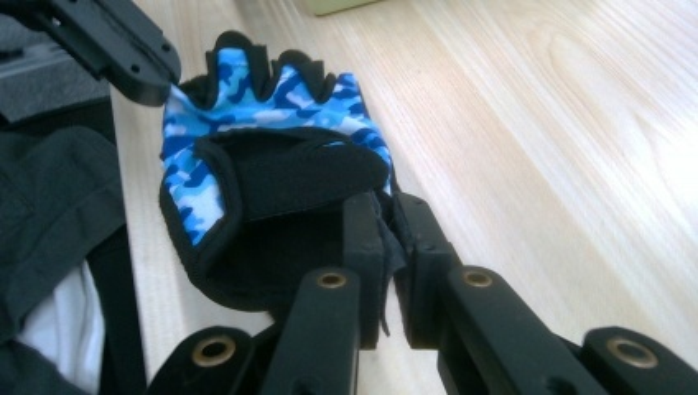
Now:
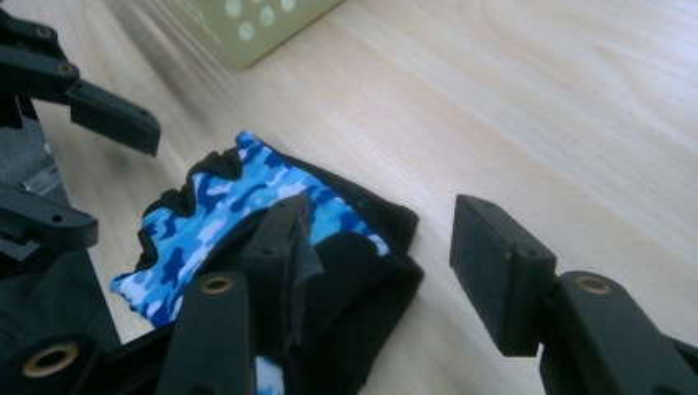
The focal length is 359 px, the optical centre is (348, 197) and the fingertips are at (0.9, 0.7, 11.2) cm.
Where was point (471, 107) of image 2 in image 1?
[512, 128]
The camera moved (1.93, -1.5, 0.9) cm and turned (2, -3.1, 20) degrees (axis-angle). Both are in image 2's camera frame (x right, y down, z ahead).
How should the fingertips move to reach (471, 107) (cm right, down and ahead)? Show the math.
In image 1: (512, 128)
Lens distortion: small
Corrected for the turn = (512, 128) rotated by (-2, 3.1, -20) degrees = (502, 83)
Shift in x = 502 - 471 = 31 px
Pixels from centre = 502 - 348 = 154 px
Depth = (focal length × move right - pixels from centre × move ahead) / shift = (359 × 1.93 - 154 × 0.9) / 31 = (692.87 - 138.6) / 31 = 554.27 / 31 = 17.9 cm
Right of the camera = (x - centre x) × depth / focal length = (471 - 348) × 17.9 / 359 = 6.1 cm
Down from the camera = (y - centre y) × depth / focal length = (107 - 197) × 17.9 / 359 = -4.5 cm
From the fingertips = (right, down, depth) - fingertips = (6.1, -4.5, 17.9) - (0.9, 0.7, 11.2) = (5.2, -5.2, 6.7) cm
Between the fingers? no
